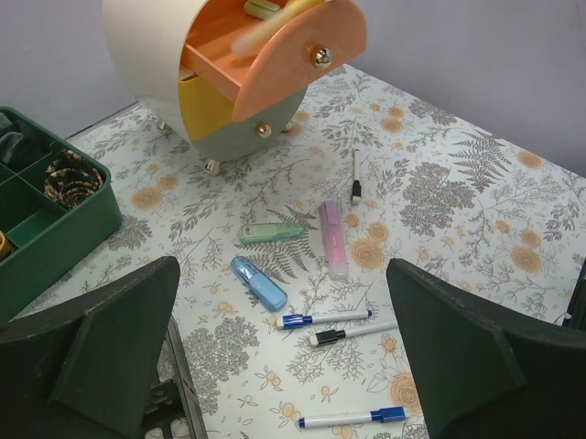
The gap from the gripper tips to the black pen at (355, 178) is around 0.417 m.
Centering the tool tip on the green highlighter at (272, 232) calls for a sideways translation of 0.017 m to the left.
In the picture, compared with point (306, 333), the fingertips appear higher.
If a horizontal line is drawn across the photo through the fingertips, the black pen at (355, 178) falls above it.
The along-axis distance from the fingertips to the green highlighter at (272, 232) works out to 0.208 m.
